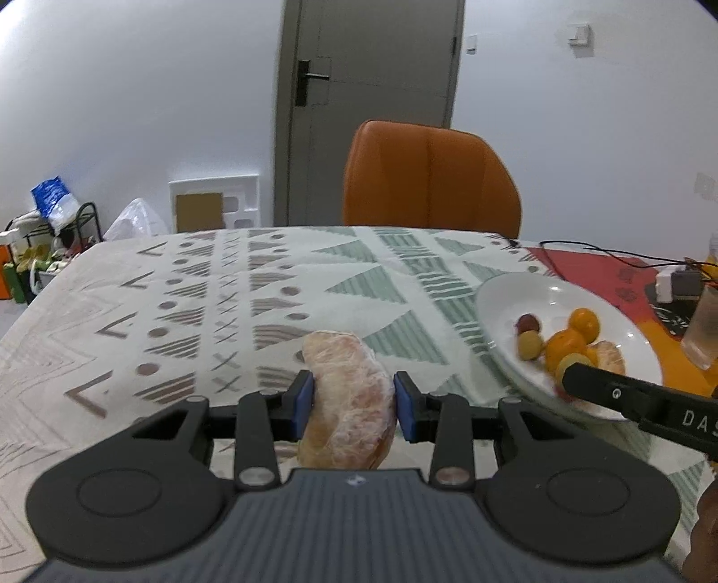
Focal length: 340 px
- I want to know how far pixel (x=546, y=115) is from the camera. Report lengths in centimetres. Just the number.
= 91.7
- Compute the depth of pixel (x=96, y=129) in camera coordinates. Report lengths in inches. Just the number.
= 43.9
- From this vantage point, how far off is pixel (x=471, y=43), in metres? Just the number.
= 1.226
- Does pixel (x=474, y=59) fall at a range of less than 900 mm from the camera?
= No
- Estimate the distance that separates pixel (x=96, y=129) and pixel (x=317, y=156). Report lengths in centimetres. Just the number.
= 117.6
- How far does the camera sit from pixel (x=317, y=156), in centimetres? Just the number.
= 151.3
